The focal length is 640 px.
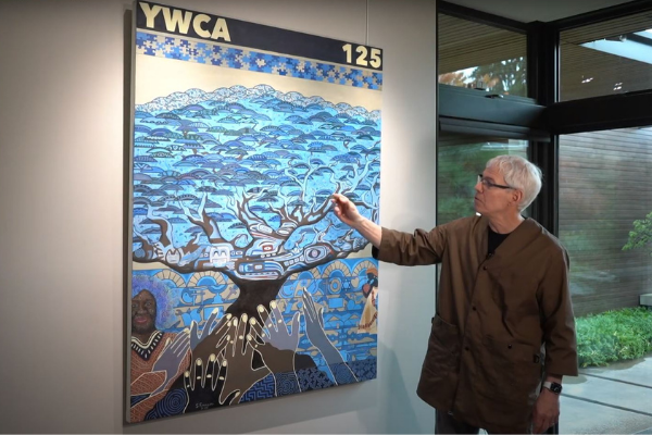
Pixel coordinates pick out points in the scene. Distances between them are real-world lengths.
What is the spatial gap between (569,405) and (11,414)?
292 centimetres

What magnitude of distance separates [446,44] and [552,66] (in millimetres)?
795

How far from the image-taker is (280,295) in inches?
105

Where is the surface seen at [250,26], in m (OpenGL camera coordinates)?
(-0.30, 0.76, -2.55)

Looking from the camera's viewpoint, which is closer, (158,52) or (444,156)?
(158,52)

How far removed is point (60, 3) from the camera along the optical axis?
222 centimetres

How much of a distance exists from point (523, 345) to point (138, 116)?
64.4 inches

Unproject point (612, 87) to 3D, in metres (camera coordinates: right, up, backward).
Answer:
(1.57, 0.71, -3.51)

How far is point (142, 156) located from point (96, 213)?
0.26 m

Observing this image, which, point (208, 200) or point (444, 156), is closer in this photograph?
point (208, 200)

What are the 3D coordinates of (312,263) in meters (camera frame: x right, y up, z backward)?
(-0.06, -0.20, -2.74)

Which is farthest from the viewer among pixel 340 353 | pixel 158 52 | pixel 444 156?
pixel 444 156

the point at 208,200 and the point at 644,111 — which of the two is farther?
the point at 644,111

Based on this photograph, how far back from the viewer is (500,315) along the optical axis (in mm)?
2402

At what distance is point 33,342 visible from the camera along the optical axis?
7.18 ft

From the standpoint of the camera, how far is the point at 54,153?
2.21m

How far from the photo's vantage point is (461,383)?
2.43 meters

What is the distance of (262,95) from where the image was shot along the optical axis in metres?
2.59

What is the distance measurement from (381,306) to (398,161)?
2.26 ft

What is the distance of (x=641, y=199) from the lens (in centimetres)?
350

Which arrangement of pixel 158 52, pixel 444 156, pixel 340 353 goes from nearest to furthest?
pixel 158 52 → pixel 340 353 → pixel 444 156

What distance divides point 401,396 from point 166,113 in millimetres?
1731

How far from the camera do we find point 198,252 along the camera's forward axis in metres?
2.45
